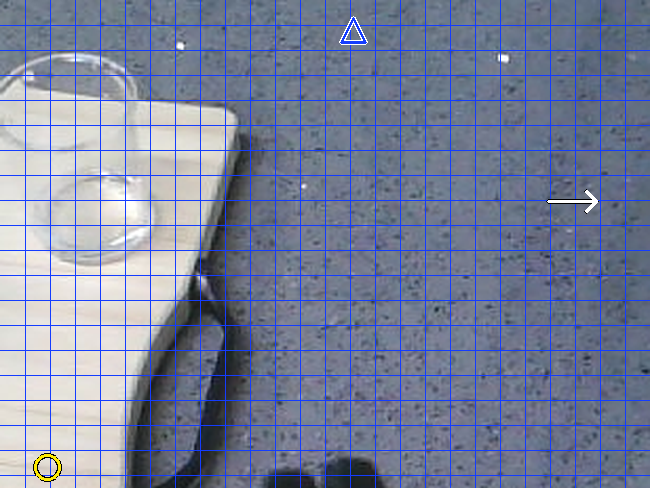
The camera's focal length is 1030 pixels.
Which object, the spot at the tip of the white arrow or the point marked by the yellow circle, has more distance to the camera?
the spot at the tip of the white arrow
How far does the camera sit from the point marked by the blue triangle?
approximately 19.9 inches
